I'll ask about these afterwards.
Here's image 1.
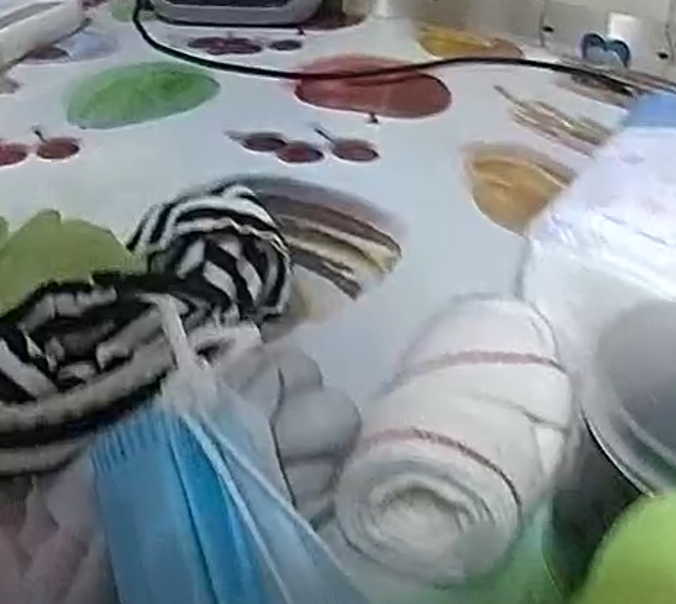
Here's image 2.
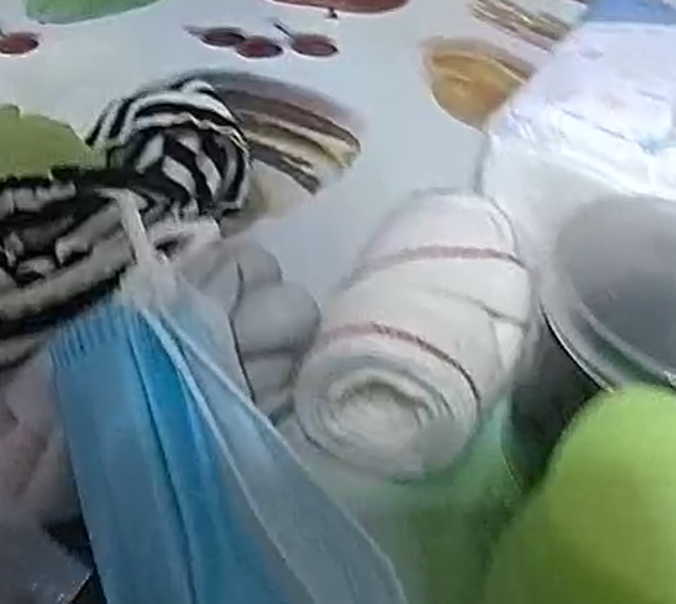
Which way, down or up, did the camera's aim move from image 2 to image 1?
up
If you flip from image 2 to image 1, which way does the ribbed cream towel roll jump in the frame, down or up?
down
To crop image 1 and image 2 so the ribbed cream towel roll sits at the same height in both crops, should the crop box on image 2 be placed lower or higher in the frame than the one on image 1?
higher
